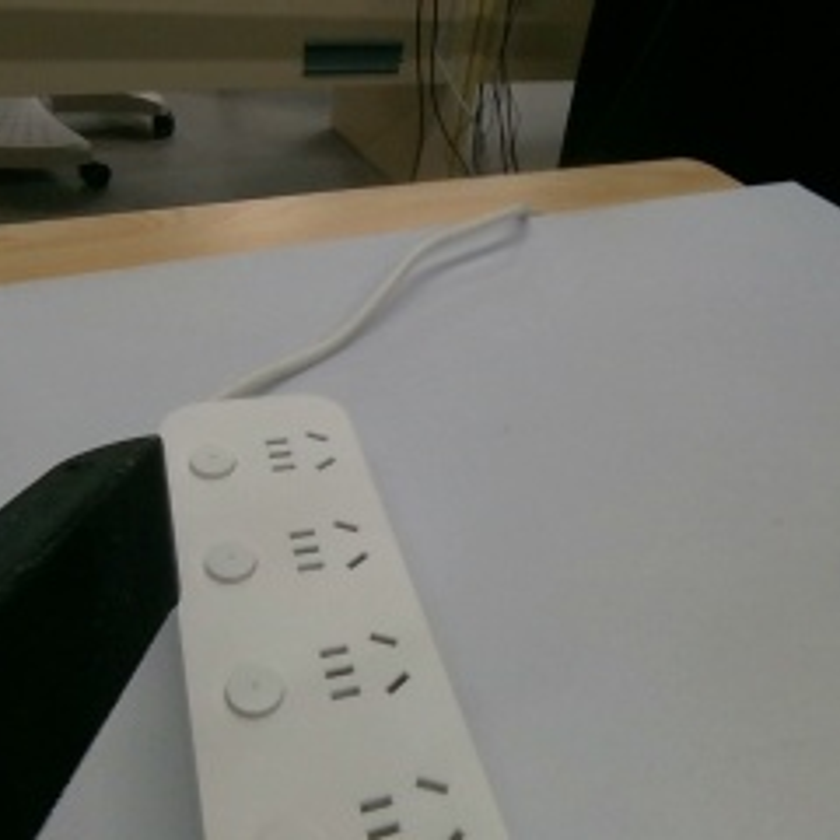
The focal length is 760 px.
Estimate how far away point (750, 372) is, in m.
0.404
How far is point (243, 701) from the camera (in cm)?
19.0
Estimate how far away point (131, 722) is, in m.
0.213
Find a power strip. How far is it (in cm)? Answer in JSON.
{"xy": [334, 747], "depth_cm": 18.7}
